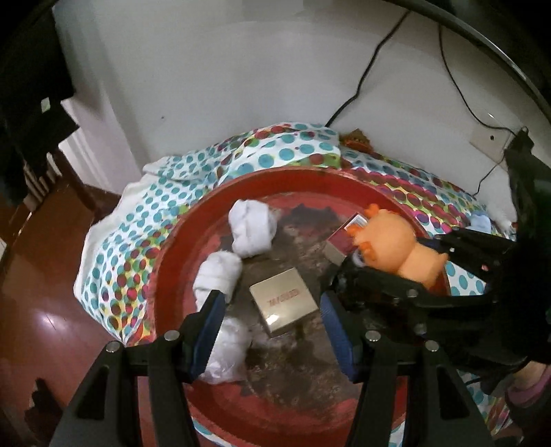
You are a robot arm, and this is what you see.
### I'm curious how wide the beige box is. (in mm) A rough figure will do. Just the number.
45

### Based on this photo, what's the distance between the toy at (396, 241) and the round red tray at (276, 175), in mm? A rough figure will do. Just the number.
184

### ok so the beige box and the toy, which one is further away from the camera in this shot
beige box

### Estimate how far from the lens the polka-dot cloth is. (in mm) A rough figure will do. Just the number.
361

